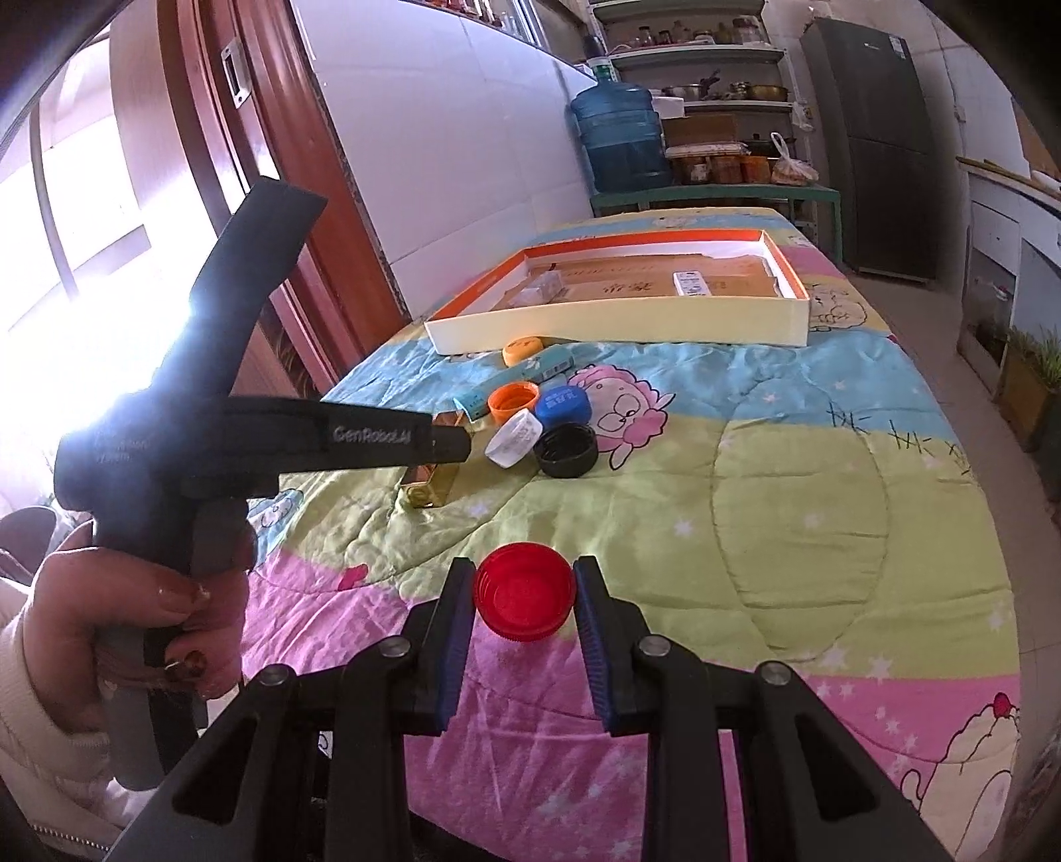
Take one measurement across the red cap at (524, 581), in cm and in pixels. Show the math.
True span ≈ 3.0 cm
Edge pixels: (524, 542), (524, 642)
Span in the image = 642 - 542 = 100 px
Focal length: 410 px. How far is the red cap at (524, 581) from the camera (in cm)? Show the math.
Depth = focal length * true span / span in the image = 410 * 3.0 / 100 = 12.3 cm
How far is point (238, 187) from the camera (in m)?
0.308
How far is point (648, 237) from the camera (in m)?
0.400
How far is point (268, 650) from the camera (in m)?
0.152
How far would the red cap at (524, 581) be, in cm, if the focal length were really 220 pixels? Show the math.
Depth = focal length * true span / span in the image = 220 * 3.0 / 100 = 6.6 cm
